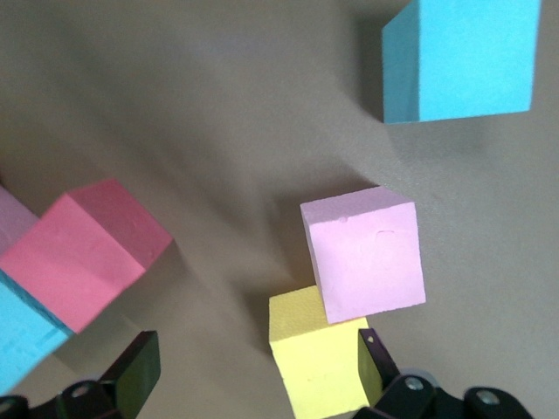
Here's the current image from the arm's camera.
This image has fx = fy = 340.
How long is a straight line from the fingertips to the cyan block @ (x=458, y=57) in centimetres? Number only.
16.9
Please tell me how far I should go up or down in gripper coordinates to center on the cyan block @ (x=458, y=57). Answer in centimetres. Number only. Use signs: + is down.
-13.5
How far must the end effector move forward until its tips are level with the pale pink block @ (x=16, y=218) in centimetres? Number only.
6.6
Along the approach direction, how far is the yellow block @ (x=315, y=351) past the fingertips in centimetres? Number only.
3.5
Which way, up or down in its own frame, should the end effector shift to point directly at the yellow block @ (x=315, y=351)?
down
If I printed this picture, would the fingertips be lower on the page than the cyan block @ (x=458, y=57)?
yes
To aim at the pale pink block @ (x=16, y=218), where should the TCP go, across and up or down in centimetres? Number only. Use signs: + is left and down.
[16.5, -4.8]
